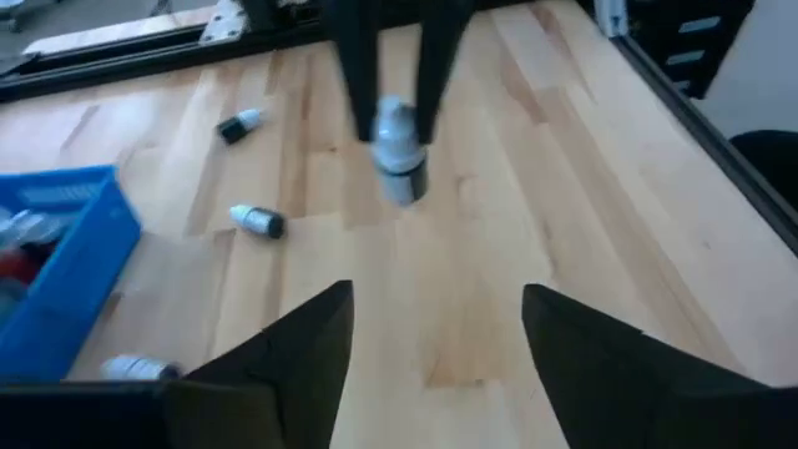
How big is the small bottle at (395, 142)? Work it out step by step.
Physical size: about 3.5 cm
Edge pixels: (382, 99), (413, 201)
Apparent size = sqrt((413 - 382)^2 + (201 - 99)^2) = 107 px
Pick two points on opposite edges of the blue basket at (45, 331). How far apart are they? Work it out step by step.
Physical size: about 14.2 cm
Edge pixels: (70, 170), (70, 367)
Apparent size = 367 - 170 = 197 px
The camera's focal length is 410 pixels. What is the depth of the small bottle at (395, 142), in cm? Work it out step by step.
Distance from the camera = focal length * physical size / apparent size = 410 * 3.5 / 107 = 13.4 cm
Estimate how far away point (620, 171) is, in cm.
29.6
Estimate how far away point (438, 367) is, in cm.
22.8
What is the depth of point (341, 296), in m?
0.096
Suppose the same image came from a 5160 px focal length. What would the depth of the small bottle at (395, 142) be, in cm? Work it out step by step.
Distance from the camera = focal length * physical size / apparent size = 5160 * 3.5 / 107 = 168.8 cm
